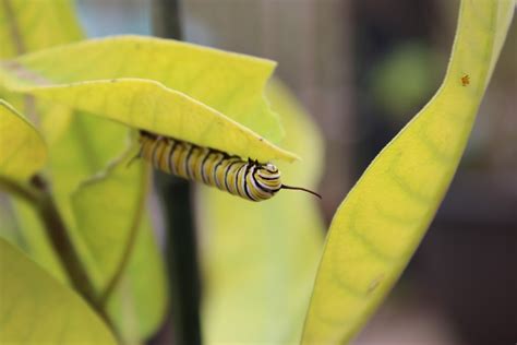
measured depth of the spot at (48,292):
225 millimetres.
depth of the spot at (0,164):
229 millimetres.
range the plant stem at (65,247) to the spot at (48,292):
20 millimetres.
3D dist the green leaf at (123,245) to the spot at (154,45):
61 millimetres.
